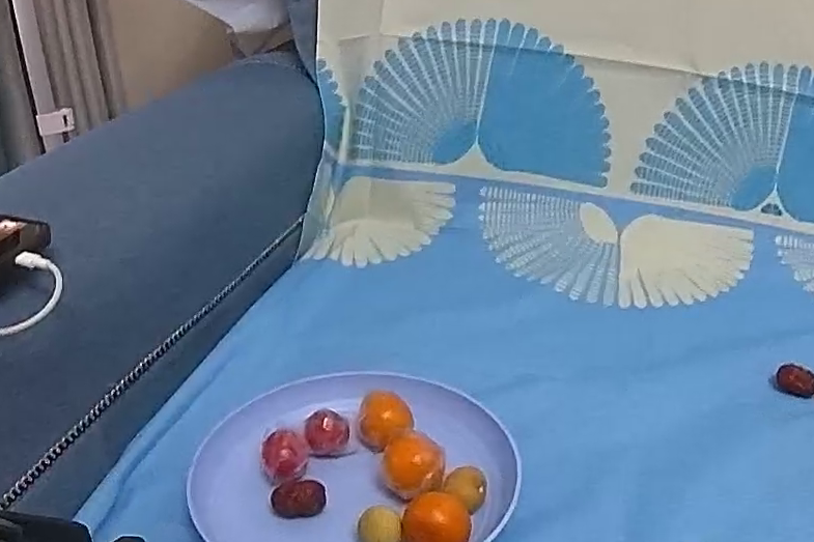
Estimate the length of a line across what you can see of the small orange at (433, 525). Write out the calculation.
True span: about 3.8 cm
Endpoints: (401, 525), (471, 525)
Span in the image = 471 - 401 = 70 px
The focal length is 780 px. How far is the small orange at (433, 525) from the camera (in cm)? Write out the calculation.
Depth = focal length * true span / span in the image = 780 * 3.8 / 70 = 42.3 cm
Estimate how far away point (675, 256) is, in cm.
69.6
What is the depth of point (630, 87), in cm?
70.7
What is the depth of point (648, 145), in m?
0.722
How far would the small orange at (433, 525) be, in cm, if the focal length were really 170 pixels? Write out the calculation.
Depth = focal length * true span / span in the image = 170 * 3.8 / 70 = 9.2 cm
